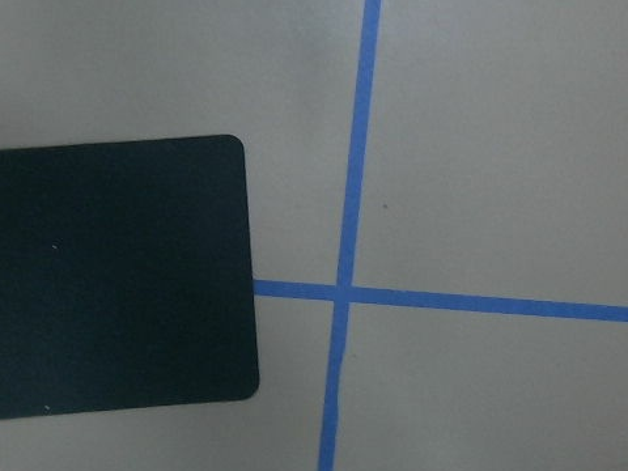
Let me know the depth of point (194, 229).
I'd estimate 0.365 metres.
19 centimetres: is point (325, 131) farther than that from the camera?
Yes.
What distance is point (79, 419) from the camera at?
Its depth is about 0.369 metres.
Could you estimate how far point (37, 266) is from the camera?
The camera is 0.360 metres from point (37, 266).
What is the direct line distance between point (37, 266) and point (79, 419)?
0.097 metres
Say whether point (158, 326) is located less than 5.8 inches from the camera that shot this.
No.
